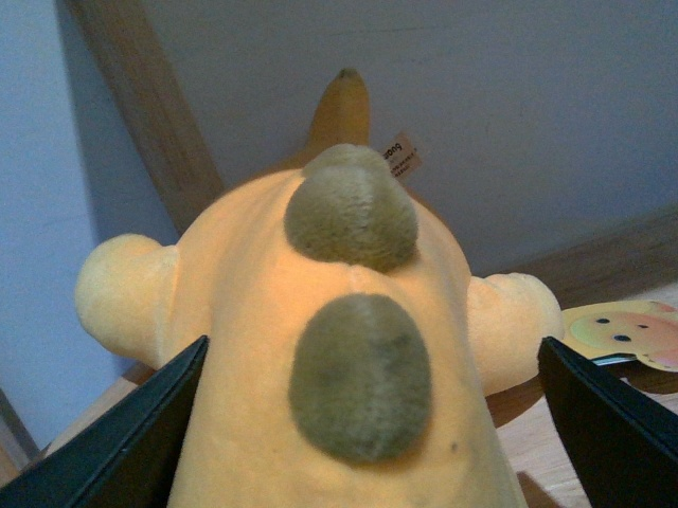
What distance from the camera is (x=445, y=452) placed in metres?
0.070

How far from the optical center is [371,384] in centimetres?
6.1

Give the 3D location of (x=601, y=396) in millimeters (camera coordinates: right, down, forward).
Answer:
(51, 27, 81)

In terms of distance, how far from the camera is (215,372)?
0.263 ft

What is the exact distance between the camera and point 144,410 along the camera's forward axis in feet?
0.242

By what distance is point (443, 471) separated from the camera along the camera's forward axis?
68 millimetres

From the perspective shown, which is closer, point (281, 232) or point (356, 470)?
point (356, 470)

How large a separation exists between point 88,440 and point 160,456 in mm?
12

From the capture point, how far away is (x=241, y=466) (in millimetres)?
68

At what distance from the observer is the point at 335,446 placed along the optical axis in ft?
0.200

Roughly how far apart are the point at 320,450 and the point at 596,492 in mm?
60

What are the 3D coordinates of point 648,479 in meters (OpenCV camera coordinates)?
(0.052, 0.037, 0.070)

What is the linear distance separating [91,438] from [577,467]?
94 mm

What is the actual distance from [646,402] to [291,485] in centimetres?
6.6

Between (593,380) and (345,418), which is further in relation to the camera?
(593,380)

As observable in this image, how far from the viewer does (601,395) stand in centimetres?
8.1

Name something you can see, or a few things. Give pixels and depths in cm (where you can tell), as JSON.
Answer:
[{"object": "plush toy", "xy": [339, 350], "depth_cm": 6.5}, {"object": "round paper tag", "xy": [624, 331]}, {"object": "small sewn label", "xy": [399, 158]}, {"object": "slanted wooden post", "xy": [149, 118]}]
